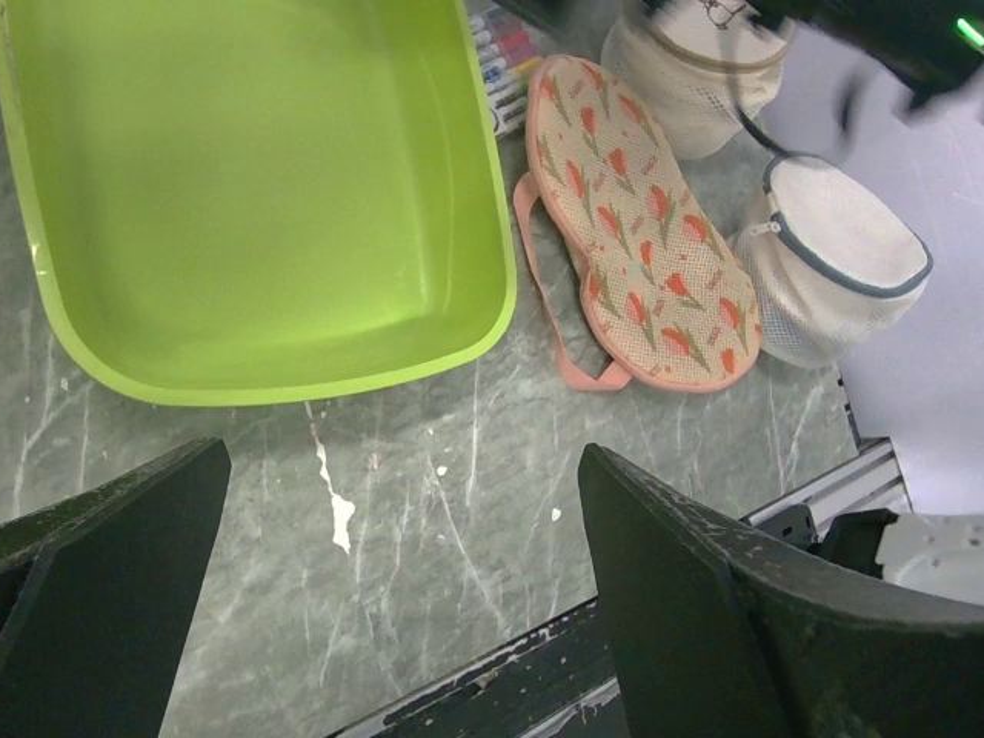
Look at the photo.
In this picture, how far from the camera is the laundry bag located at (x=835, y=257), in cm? about 55.3 cm
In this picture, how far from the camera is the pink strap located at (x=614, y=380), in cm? about 55.8 cm
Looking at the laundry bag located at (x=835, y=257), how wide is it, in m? about 0.155 m
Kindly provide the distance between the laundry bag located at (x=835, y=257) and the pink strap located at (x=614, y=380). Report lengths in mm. about 213 mm
